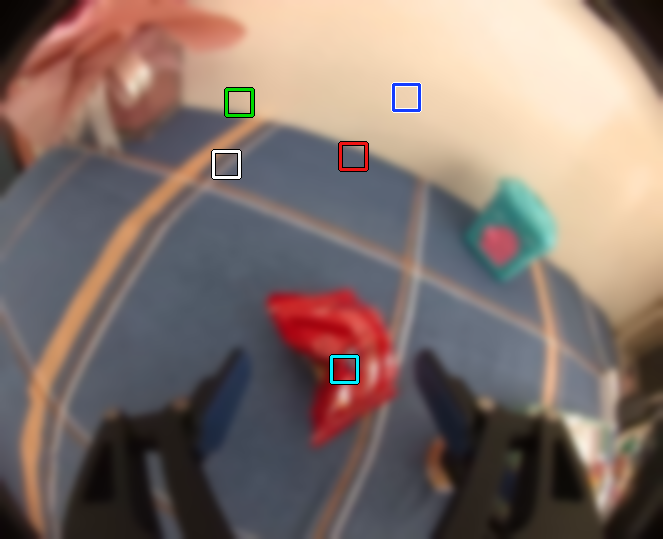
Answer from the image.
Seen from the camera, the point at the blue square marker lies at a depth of 216 mm.
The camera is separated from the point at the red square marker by 270 mm.
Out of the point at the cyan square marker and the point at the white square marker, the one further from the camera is the point at the white square marker.
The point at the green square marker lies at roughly 261 mm from the camera.
